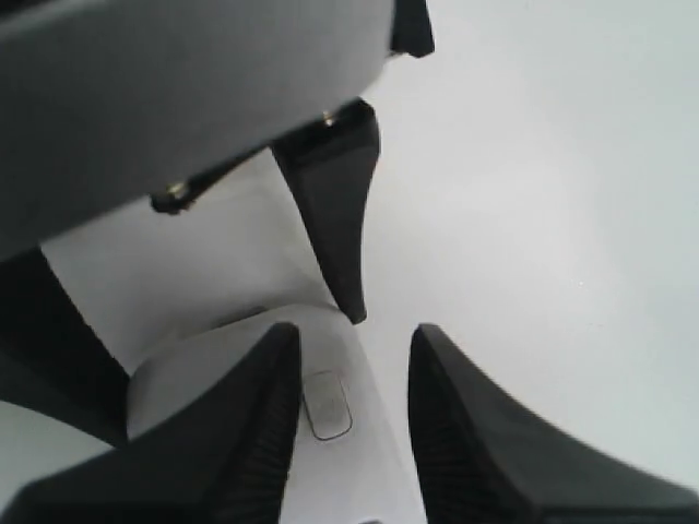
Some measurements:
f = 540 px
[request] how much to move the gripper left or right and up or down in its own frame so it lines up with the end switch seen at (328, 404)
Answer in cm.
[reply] It's 0.7 cm left and 2.6 cm down.
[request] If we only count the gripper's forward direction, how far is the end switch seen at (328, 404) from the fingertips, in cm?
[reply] Close to 2.9 cm.
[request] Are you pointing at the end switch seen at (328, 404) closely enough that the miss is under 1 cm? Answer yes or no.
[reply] no
